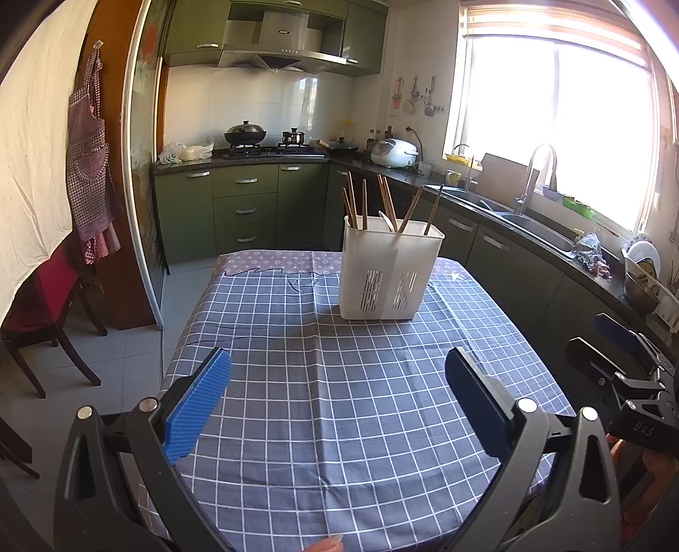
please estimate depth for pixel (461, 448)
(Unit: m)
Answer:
0.23
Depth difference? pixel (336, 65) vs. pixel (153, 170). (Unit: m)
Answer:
0.29
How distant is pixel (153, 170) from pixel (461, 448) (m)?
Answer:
1.88
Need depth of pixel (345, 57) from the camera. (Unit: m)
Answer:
1.54
